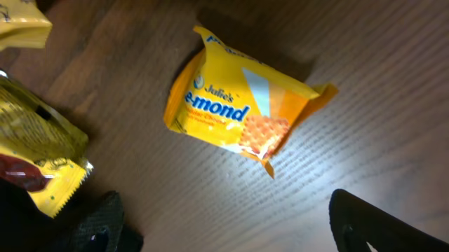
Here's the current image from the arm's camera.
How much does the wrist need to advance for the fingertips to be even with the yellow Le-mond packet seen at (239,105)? approx. 1.3 in
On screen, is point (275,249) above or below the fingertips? below
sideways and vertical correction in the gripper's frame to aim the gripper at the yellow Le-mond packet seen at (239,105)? 0.3 in to the right, then 1.3 in up
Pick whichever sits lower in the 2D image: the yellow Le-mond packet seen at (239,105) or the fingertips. the fingertips
